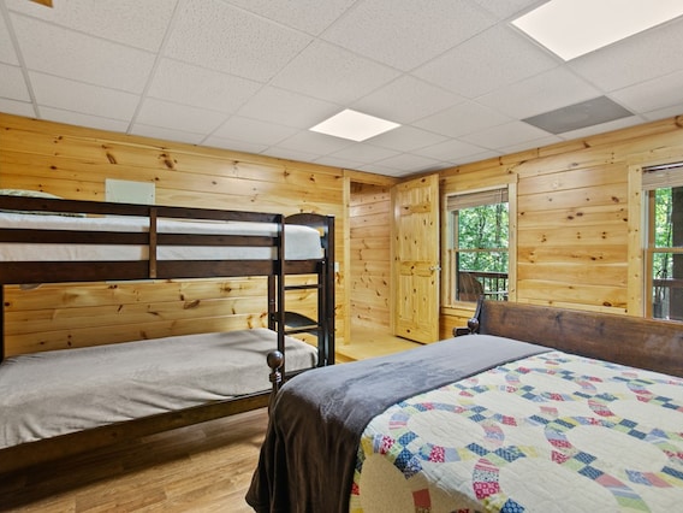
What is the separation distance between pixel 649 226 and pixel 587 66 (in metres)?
1.79

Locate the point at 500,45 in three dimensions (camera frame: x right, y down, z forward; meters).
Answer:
(0.82, -1.09, 1.94)

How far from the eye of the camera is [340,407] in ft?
4.26

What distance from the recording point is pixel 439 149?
152 inches

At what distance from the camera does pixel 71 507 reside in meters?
1.84

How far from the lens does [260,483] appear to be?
1.55 meters

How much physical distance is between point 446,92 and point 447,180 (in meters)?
2.32

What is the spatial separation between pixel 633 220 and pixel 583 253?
0.48 meters

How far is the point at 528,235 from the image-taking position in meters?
3.94

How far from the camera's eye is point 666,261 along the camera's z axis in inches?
123

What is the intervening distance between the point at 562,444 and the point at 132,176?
12.1 feet

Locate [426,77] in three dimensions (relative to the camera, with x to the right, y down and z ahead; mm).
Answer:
(518, -1089, 2294)

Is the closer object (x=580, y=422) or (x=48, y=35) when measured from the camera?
(x=580, y=422)

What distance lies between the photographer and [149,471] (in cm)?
215

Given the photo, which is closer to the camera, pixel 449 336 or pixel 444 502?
pixel 444 502

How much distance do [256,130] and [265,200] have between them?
0.98 metres

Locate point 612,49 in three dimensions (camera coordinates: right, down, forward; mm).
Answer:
(1444, -1098, 1993)

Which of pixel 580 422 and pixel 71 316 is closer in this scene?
pixel 580 422

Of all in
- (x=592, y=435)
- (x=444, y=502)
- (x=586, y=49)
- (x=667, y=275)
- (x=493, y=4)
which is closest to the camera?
(x=444, y=502)

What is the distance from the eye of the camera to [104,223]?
201 centimetres

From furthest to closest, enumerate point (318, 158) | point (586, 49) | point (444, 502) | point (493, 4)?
point (318, 158) > point (586, 49) > point (493, 4) > point (444, 502)

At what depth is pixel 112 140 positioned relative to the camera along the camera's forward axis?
3.35 metres

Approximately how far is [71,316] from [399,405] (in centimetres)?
310
